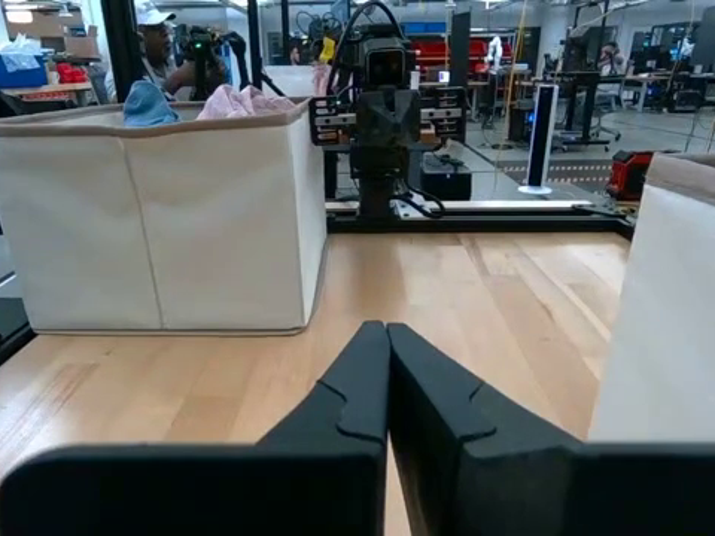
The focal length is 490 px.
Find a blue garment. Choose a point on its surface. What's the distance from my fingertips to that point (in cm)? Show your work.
Where the fingertips would meet: pixel (379, 353), depth ≈ 10.9 cm
Blue garment: pixel (148, 112), depth ≈ 54.1 cm
Ahead = object depth - fingertip depth = 54.1 - 10.9 = 43.2 cm
Right of the fingertips ≈ -21.7 cm
Down from the fingertips ≈ -19.5 cm
Total distance = √(ahead² + right² + down²) = √(43.2² + (-21.7)² + (-19.5)²) = 52.1 cm
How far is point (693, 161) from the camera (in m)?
0.170
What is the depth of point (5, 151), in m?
0.443
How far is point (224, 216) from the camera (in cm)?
46.0
